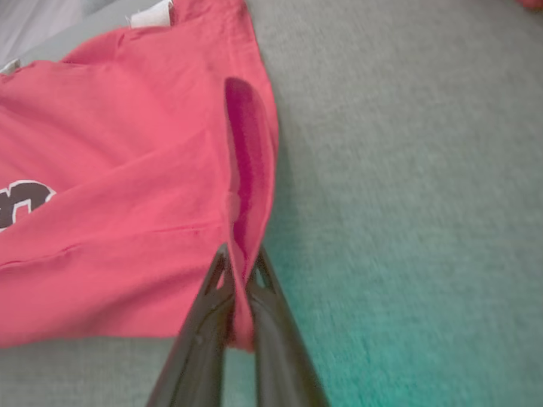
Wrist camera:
point <167, 227> / the jersey located at <63, 197> distance (cm)	6.3
closest between point <226, 15> and the jersey located at <63, 197>	jersey located at <63, 197>
camera depth of point <177, 35> (cm)	18.7
